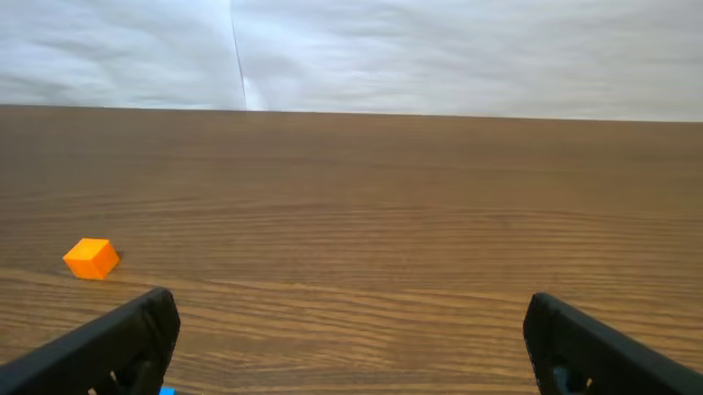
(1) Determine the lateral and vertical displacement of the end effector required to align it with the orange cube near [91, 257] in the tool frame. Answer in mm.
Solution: Move the gripper 233 millimeters left and 120 millimeters down.
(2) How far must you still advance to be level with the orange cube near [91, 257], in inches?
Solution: Approx. 7.0 inches.
